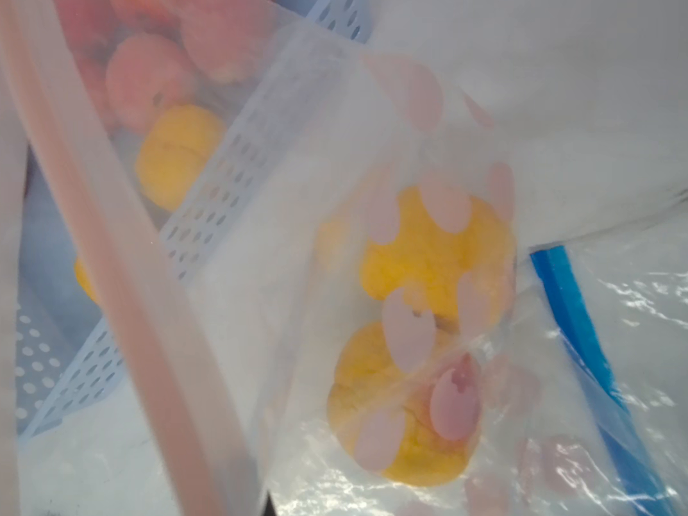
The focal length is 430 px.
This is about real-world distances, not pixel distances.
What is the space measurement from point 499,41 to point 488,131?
48mm

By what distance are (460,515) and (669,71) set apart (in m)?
0.23

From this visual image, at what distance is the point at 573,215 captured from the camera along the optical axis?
0.837 ft

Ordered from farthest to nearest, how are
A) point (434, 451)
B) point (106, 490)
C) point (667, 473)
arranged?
1. point (106, 490)
2. point (667, 473)
3. point (434, 451)

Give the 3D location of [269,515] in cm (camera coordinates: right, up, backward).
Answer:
(-1.4, -4.2, -7.7)

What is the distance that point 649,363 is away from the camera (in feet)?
0.81

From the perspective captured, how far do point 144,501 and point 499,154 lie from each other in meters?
0.31

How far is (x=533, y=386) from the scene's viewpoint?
0.25 m

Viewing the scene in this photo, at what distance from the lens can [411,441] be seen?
0.682 feet

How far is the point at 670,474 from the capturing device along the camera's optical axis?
9.57 inches

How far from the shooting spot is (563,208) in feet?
0.84

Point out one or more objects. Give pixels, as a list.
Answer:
- zip-top bag (332,340)

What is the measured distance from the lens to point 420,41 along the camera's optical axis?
0.27m

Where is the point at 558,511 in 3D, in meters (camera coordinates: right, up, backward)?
(0.097, -0.113, -0.245)

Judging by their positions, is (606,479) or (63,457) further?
(63,457)

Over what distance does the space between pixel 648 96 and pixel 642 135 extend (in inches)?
0.72

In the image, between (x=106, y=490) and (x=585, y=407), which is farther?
(x=106, y=490)

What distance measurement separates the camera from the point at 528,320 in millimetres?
254
